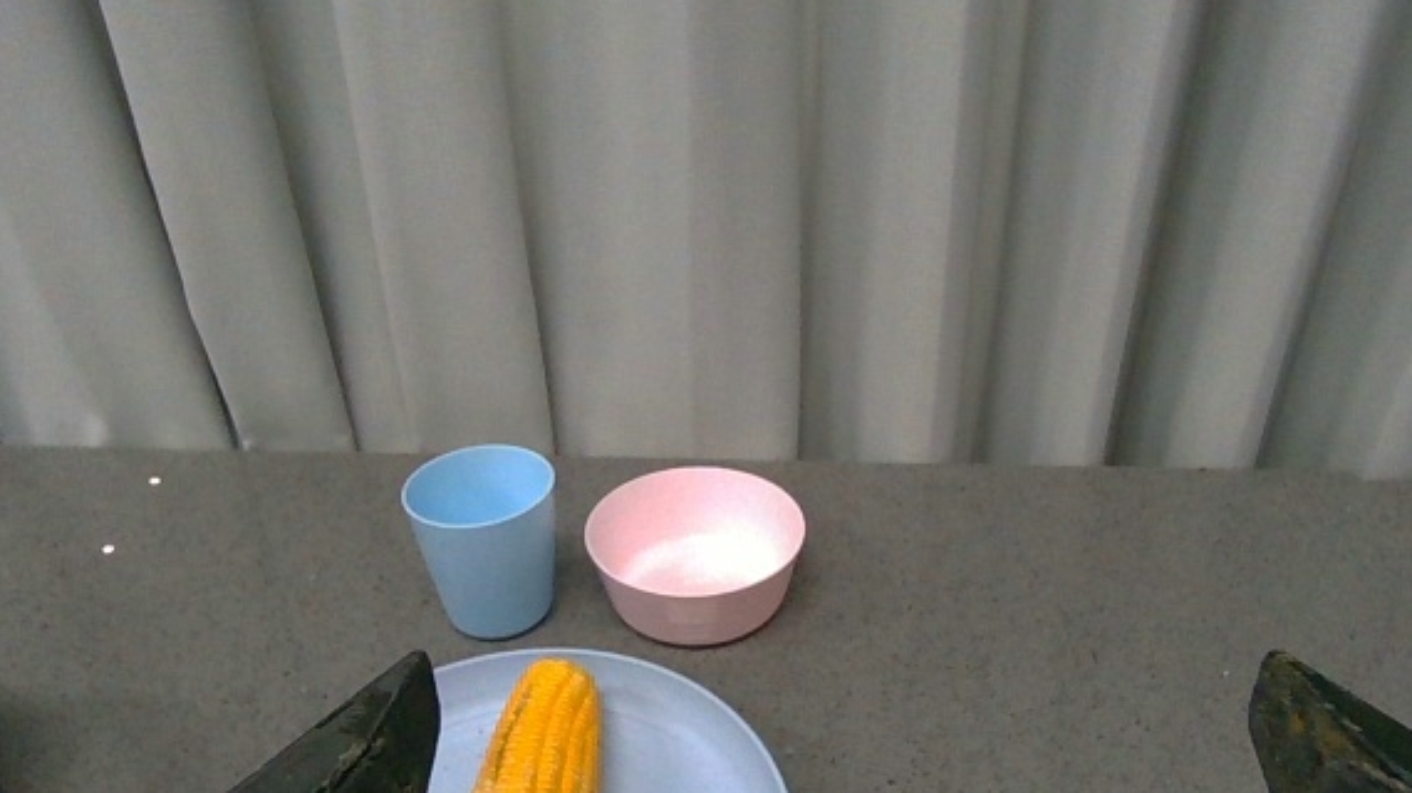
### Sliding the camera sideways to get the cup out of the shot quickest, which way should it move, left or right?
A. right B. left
A

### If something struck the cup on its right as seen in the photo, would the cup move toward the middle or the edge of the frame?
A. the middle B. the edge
B

